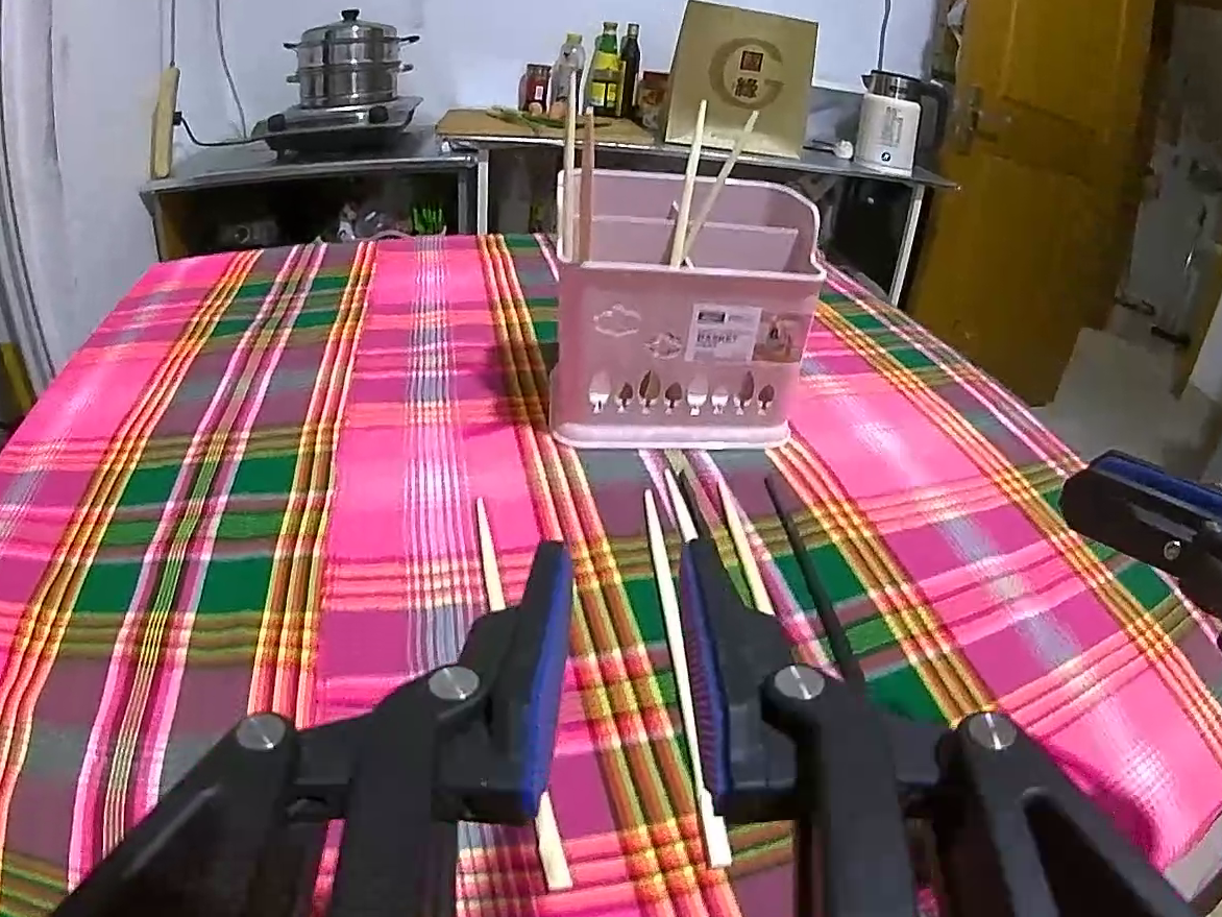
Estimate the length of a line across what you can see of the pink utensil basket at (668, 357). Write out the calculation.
Actual span ≈ 13.6 cm
Edges: (559, 306), (810, 323)
Span in pixels = √((810 - 559)² + (323 - 306)²) = 252 px
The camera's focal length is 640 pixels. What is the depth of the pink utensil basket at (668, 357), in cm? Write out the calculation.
Distance = focal length · actual span / span in pixels = 640 · 13.6 / 252 = 34.5 cm
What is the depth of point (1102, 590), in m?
0.275
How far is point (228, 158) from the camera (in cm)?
113.1
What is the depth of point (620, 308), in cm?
32.7
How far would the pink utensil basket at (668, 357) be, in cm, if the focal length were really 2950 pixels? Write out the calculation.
Distance = focal length · actual span / span in pixels = 2950 · 13.6 / 252 = 159.2 cm
